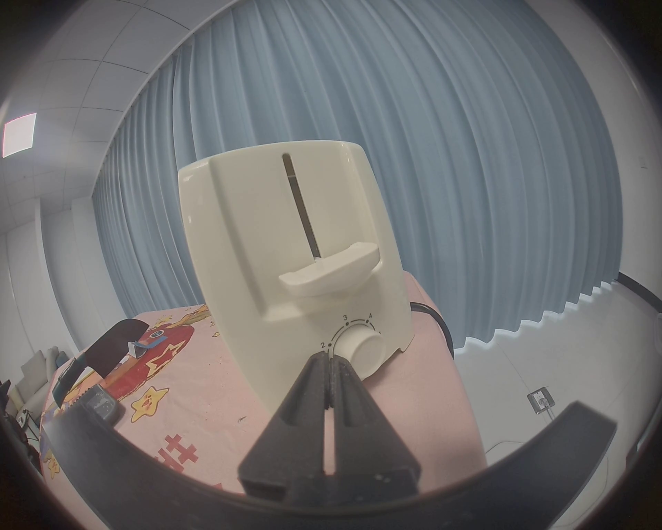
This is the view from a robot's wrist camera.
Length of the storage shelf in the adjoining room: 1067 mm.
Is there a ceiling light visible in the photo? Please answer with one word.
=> Yes
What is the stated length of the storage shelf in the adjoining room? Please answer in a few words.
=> 1067 mm
What's the camera depth reading for the toaster at (261, 227)? Roughly is fine.
=> 0.08 m
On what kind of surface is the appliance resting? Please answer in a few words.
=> A pink, cartoon-patterned tablecloth
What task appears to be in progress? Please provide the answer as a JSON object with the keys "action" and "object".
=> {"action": "operating or approaching the controls", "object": "toaster"}
